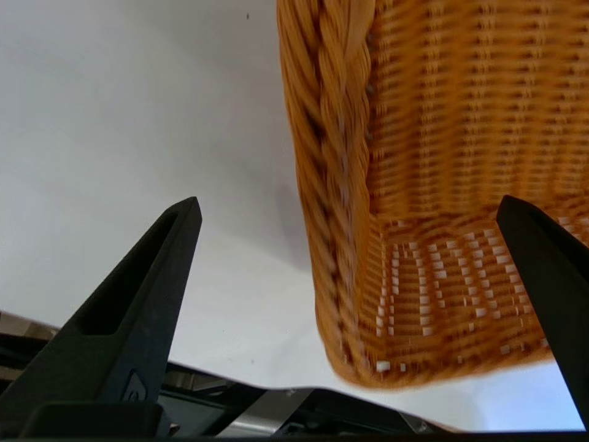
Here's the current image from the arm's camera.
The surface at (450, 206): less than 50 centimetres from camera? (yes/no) yes
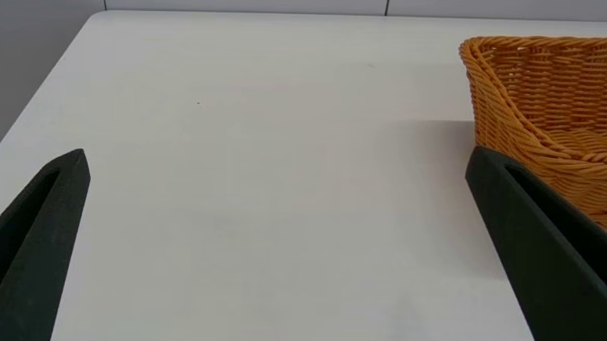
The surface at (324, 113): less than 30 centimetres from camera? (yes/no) no
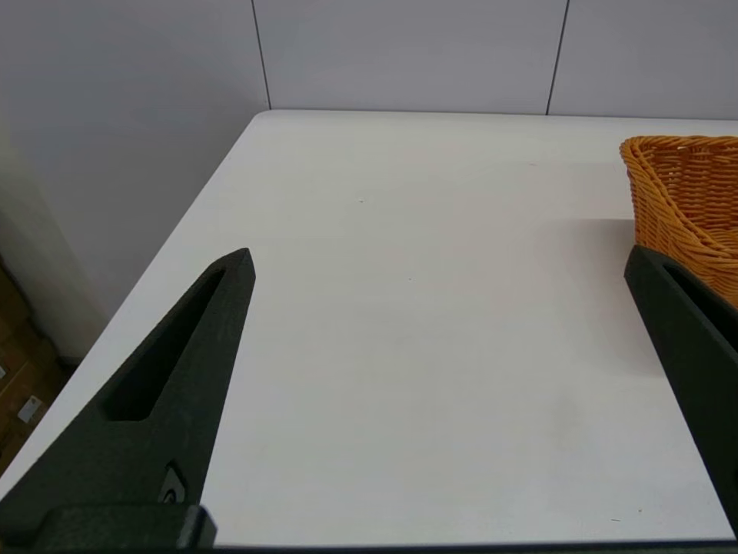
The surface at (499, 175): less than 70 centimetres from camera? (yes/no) yes
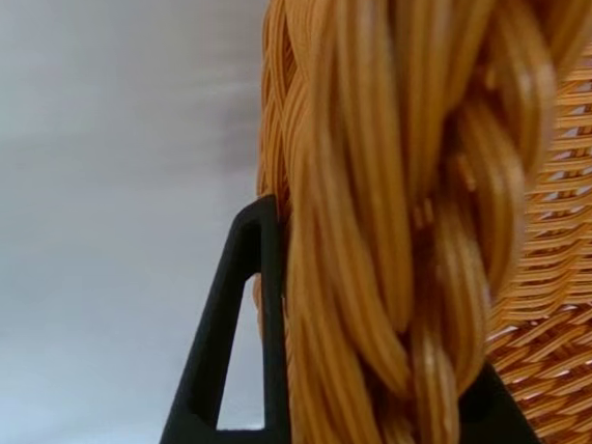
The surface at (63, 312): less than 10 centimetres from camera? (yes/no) no
